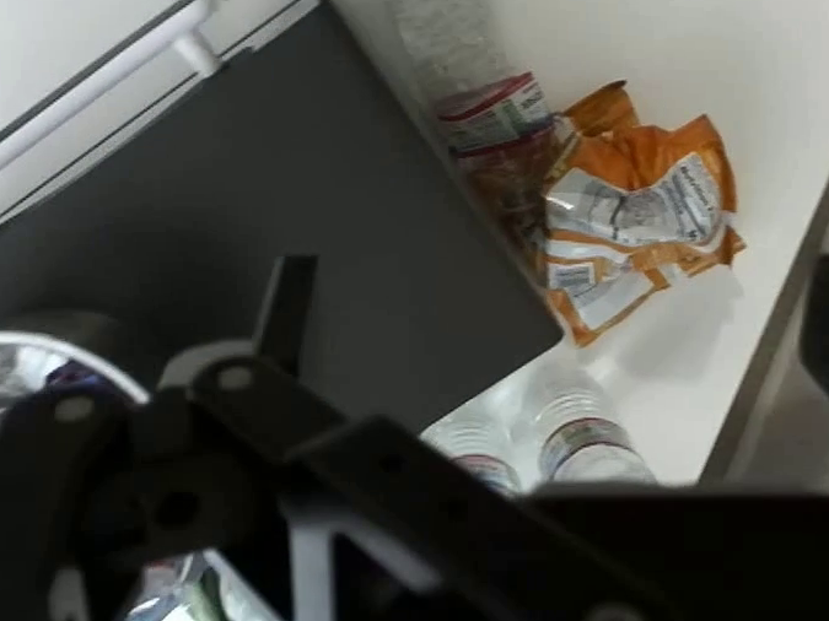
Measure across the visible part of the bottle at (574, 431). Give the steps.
Physical size ~ 5.5 cm
Edge pixels: (538, 452), (612, 410)
Apparent size = sqrt((612 - 538)**2 + (452 - 410)**2) = 85 px
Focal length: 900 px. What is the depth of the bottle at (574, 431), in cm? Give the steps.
Distance = focal length * physical size / apparent size = 900 * 5.5 / 85 = 58.2 cm
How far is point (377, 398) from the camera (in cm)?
44.6
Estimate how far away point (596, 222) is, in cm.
55.1
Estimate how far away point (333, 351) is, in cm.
44.2
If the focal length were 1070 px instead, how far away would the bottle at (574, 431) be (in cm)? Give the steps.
Distance = focal length * physical size / apparent size = 1070 * 5.5 / 85 = 69.2 cm
